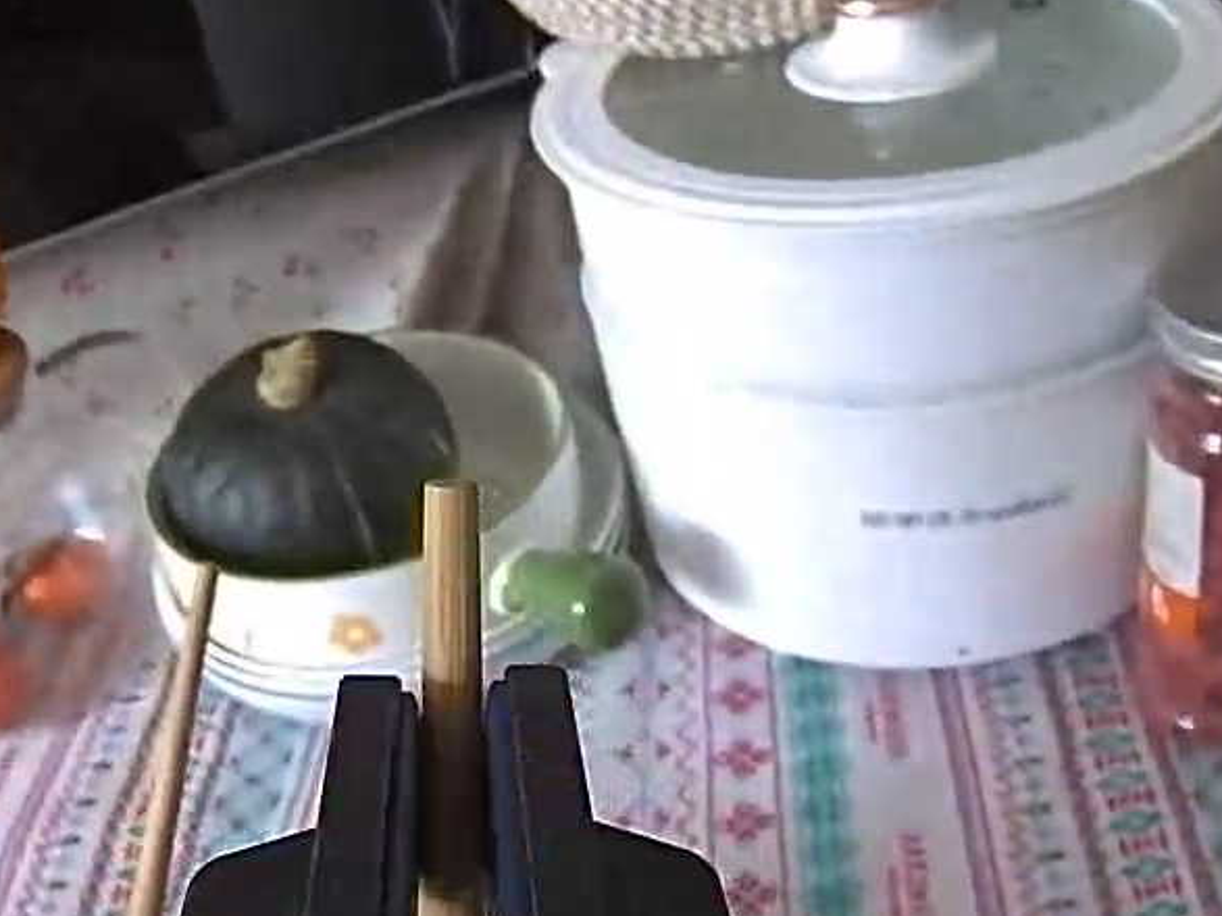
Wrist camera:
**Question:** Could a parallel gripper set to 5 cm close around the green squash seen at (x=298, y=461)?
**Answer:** No.

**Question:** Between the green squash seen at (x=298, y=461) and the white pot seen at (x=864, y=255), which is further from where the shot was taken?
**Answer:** As for the white pot seen at (x=864, y=255) and the green squash seen at (x=298, y=461), the farther away is the green squash.

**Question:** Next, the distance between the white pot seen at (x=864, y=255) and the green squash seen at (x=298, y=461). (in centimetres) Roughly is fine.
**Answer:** Straight-line distance, the white pot seen at (x=864, y=255) to the green squash seen at (x=298, y=461): 20 cm.

